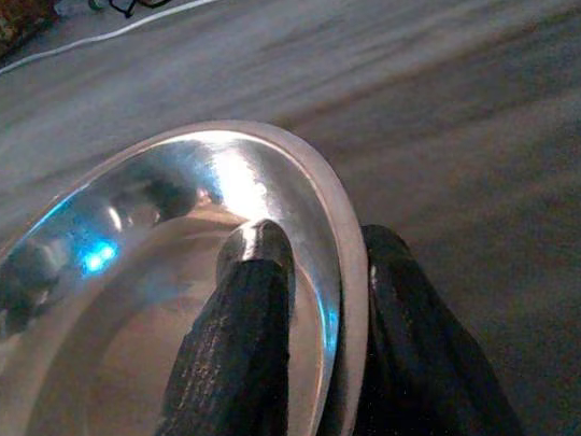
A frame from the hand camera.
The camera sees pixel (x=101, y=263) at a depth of 17.5 cm.
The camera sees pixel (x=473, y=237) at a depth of 11.4 cm.
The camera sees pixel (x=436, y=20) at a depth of 18.3 cm.
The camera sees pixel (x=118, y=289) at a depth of 17.1 cm.
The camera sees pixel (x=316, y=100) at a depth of 17.3 cm.
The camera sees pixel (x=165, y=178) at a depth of 16.6 cm.
